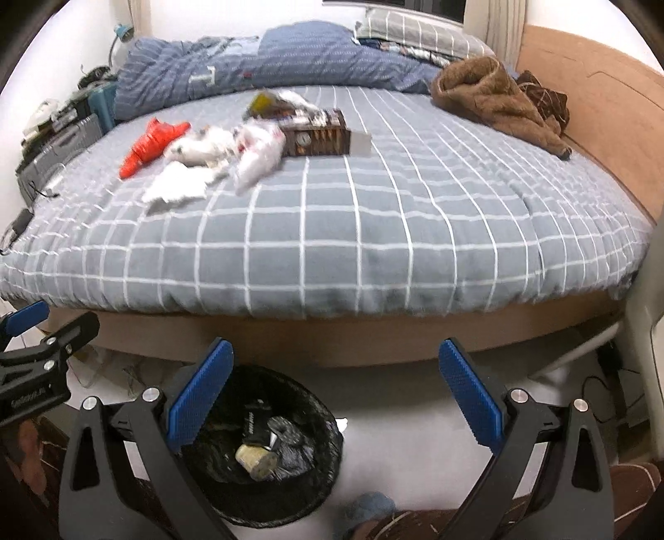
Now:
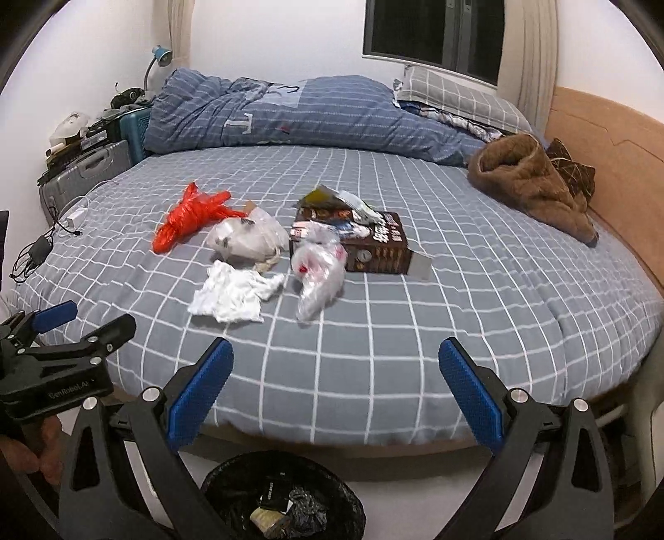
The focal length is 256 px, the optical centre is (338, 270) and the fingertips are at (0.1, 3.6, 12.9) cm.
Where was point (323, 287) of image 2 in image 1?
[259, 159]
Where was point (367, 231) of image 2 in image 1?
[307, 120]
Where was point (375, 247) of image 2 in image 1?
[313, 130]
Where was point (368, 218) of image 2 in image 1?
[308, 111]
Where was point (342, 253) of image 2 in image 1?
[279, 134]
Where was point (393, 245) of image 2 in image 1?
[331, 127]
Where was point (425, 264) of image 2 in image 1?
[365, 142]
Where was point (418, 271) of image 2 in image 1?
[359, 150]
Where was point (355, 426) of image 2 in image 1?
[289, 279]
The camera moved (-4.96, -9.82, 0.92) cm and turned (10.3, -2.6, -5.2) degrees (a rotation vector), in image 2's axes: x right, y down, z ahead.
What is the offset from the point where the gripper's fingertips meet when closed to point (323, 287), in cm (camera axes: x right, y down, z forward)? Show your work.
Same point in image 1: (259, 159)
Lens distortion: too large to triangulate
Depth ~ 25.6 cm
Right of the camera = (x - centre x) * depth / focal length = (323 - 338) * 25.6 / 256 = -1.5 cm
Down from the camera = (y - centre y) * depth / focal length = (287 - 270) * 25.6 / 256 = 1.7 cm
Offset = (right, down, depth) - fingertips = (-1.5, 1.7, 25.6) - (0.1, 3.6, 12.9) = (-1.6, -1.9, 12.7) cm
Would closing now pinch that exact spot? no
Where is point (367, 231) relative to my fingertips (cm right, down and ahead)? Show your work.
Same point in image 1: (307, 120)
Lens distortion: too large to triangulate
Depth ~ 32.6 cm
Right of the camera = (x - centre x) * depth / focal length = (367 - 338) * 32.6 / 256 = 3.7 cm
Down from the camera = (y - centre y) * depth / focal length = (231 - 270) * 32.6 / 256 = -5.0 cm
Offset = (right, down, depth) - fingertips = (3.7, -5.0, 32.6) - (0.1, 3.6, 12.9) = (3.6, -8.6, 19.7) cm
Would closing now pinch that exact spot? no
